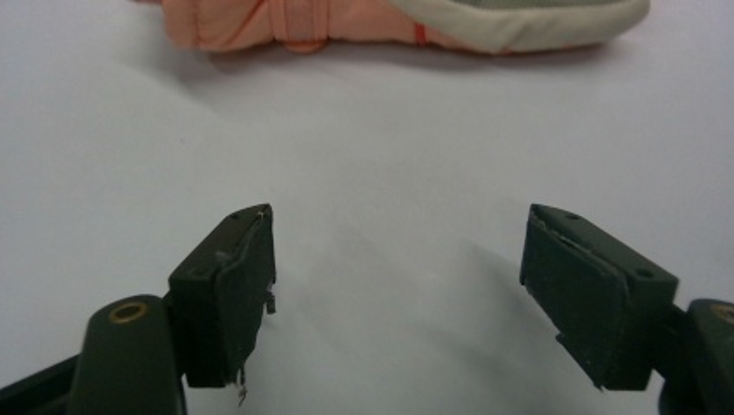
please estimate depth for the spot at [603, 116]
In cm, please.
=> 15.7 cm.
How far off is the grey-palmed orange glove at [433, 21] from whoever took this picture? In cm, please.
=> 15.2 cm.
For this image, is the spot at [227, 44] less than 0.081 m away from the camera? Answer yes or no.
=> No.
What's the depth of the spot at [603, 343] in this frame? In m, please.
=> 0.069 m.
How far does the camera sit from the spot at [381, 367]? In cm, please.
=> 11.1 cm.
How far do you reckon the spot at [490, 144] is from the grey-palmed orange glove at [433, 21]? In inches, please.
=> 2.2 in.
